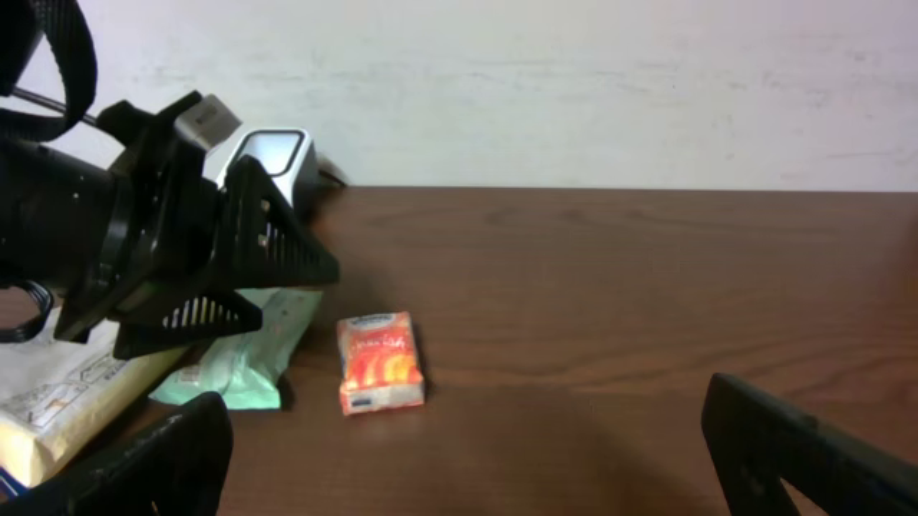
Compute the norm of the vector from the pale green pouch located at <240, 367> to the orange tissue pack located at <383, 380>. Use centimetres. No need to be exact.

It's about 9 cm.

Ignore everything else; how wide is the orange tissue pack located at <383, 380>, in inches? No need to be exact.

I'd put it at 2 in.

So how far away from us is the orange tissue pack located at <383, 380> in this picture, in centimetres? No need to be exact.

It's about 29 cm away.

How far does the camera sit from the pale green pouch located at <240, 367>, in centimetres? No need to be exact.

About 29 cm from the camera.

